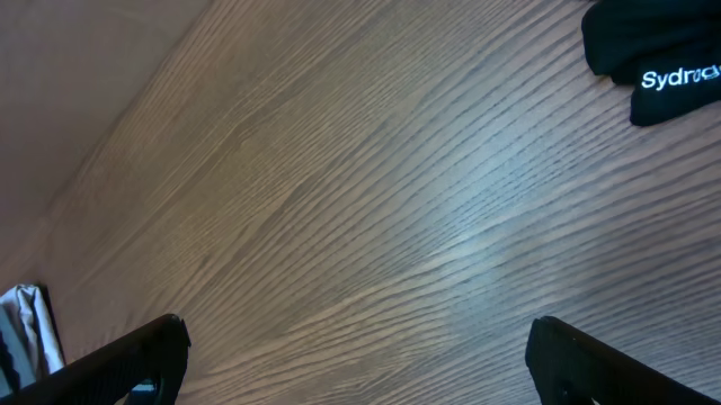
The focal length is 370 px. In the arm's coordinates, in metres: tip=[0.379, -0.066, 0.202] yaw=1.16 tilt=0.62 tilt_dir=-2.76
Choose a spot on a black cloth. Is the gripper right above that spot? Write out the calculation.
Black cloth: pixel (651, 38)
Spot straight below the gripper: (482, 245)
Gap right in the picture ≈ 0.097 m
Gap up in the picture ≈ 0.127 m
Picture right, in the arm's axes = (cos(yaw), sin(yaw)) = (cos(1.16), sin(1.16)) = (0.399, 0.917)
Picture up, in the arm's axes = (-sin(yaw), cos(yaw)) = (-0.917, 0.399)
Move = gap right · picture right + gap up · picture up = 0.097 · (0.399, 0.917) + 0.127 · (-0.917, 0.399) = (-0.078, 0.140) m
New position = tip + move = (0.379, -0.066) + (-0.078, 0.140) = (0.301, 0.074) m
Distance to move = √((-0.078)² + 0.140²) = 0.160 m
Lined up (within 0.02 m)? 0.160 ≥ 0.02, so no
